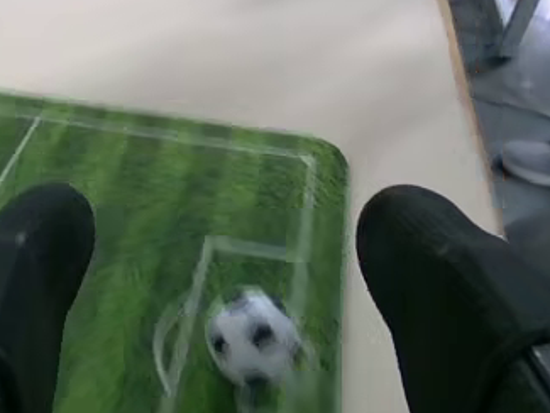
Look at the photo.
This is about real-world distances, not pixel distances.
From the point at (95, 312) to the point at (410, 327) it is 4.5 in.
Straight-line distance, the point at (173, 185) to the point at (192, 386): 3.1 in.
From the look of it, the point at (192, 386) is 6.7 in from the camera.
